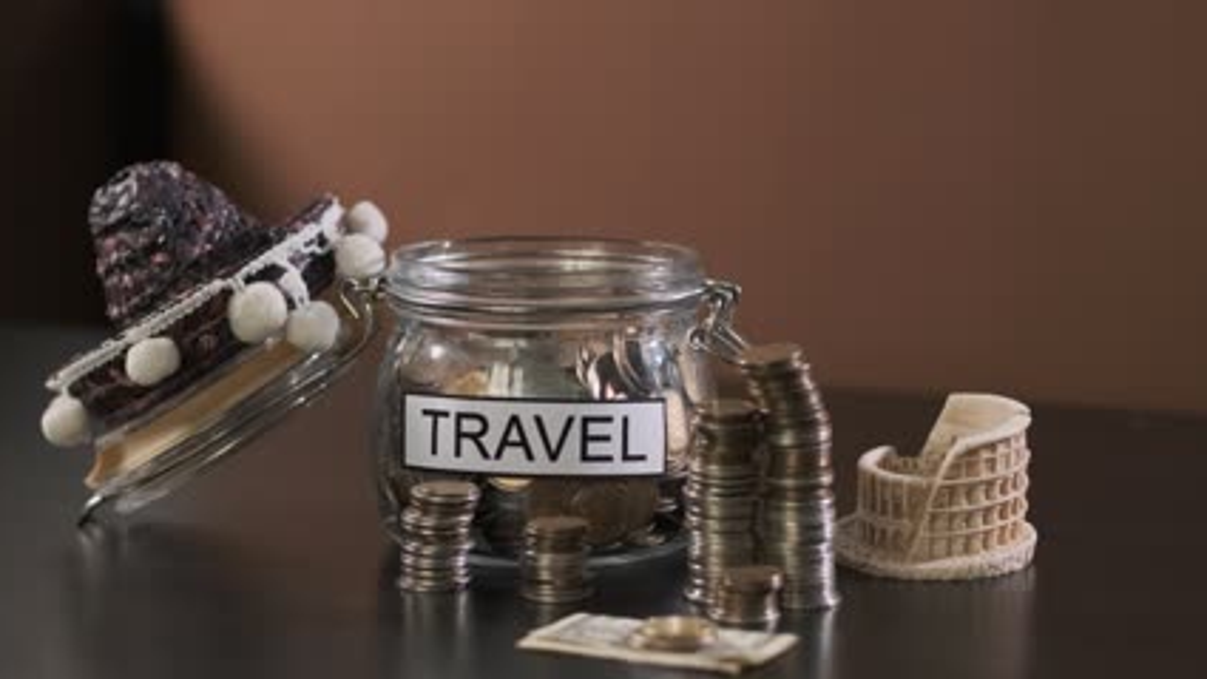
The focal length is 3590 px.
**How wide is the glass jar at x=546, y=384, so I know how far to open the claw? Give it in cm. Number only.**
11.1

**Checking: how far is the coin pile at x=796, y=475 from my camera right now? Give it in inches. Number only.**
45.7

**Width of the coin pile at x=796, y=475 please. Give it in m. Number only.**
0.021

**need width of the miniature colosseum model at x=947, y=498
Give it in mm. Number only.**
76

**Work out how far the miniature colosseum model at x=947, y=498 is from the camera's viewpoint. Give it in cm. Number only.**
120.2

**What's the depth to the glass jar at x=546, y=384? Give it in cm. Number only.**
119.5

